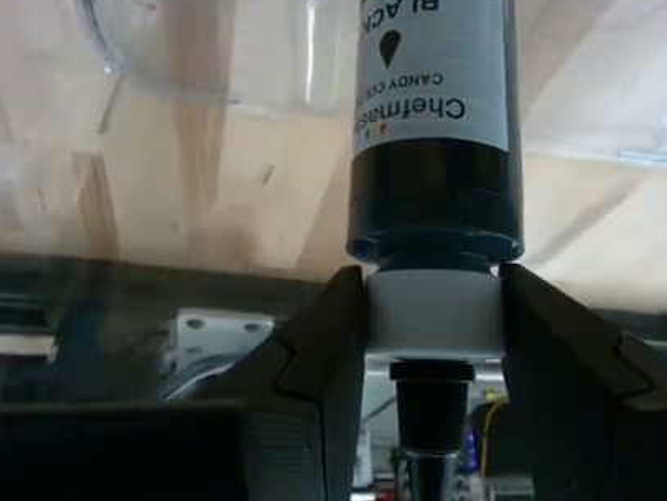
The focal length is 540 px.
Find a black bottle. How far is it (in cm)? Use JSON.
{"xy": [435, 183], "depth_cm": 9.2}
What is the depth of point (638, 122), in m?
0.19
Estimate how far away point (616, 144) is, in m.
0.20
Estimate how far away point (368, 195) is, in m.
0.10
